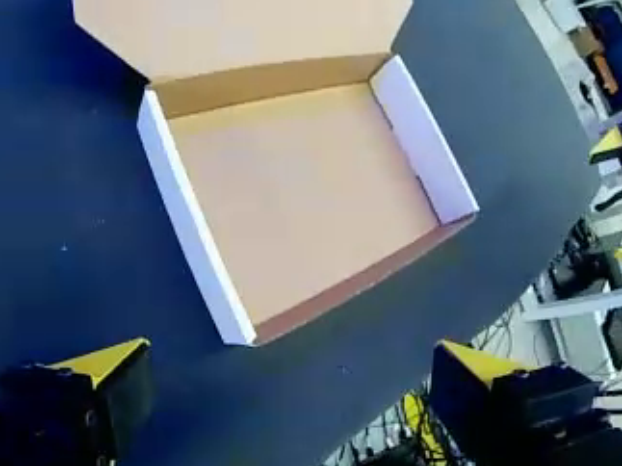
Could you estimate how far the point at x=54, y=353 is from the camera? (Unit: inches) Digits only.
6.8
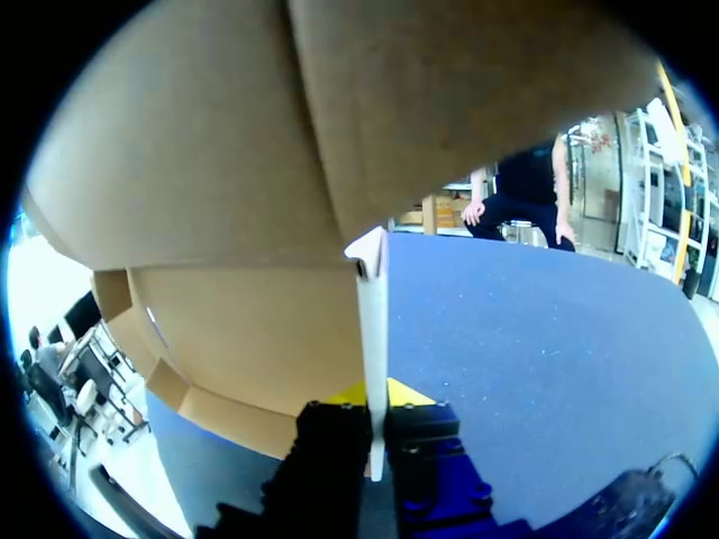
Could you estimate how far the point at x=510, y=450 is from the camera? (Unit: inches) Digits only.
4.8
